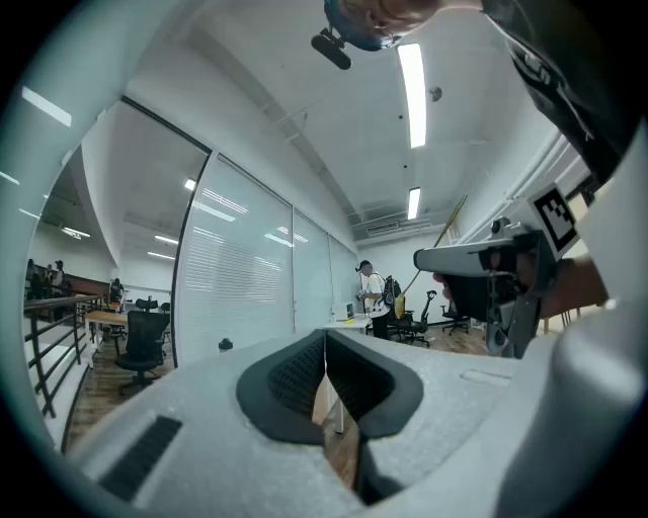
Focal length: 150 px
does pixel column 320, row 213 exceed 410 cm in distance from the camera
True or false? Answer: False
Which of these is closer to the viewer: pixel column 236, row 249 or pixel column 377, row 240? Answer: pixel column 236, row 249
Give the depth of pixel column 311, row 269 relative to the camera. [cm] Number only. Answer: 204
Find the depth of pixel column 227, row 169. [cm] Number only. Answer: 107
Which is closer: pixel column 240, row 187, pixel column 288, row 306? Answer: pixel column 240, row 187
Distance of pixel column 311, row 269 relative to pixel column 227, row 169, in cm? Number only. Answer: 148
